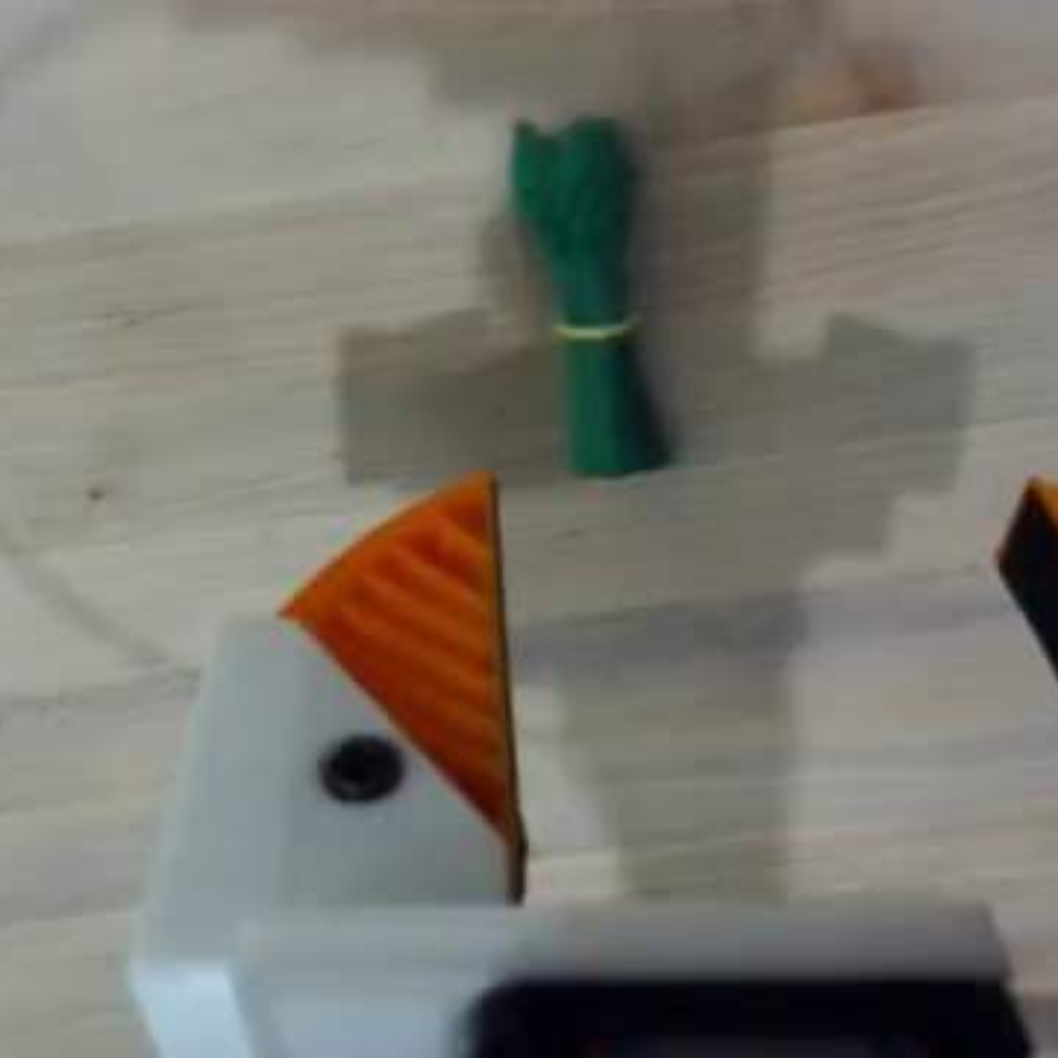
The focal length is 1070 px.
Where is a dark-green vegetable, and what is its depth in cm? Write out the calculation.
Pixel: (586, 295)
Opposite edges: (566, 125), (608, 475)
Size in pixels = √((608 − 566)² + (475 − 125)²) = 353 px
Physical size ≈ 9.6 cm
Depth = focal length × physical size / size in pixels = 1070 × 9.6 / 353 = 29.1 cm
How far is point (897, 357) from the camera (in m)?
0.31
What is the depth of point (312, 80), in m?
0.30
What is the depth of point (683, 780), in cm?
34.0
